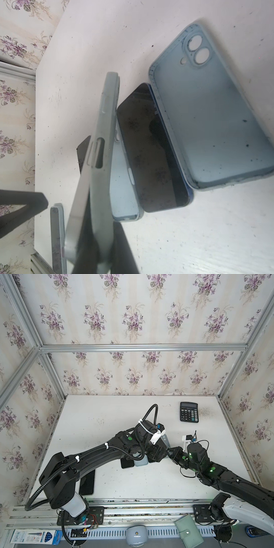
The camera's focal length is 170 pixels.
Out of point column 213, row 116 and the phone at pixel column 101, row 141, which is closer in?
The phone at pixel column 101, row 141.
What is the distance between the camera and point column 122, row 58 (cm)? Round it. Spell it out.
Twenty-eight centimetres.
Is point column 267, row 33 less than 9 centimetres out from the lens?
No.
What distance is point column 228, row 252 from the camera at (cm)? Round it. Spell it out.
Seventeen centimetres.
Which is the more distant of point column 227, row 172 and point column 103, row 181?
Point column 227, row 172.
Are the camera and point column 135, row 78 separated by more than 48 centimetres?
No.
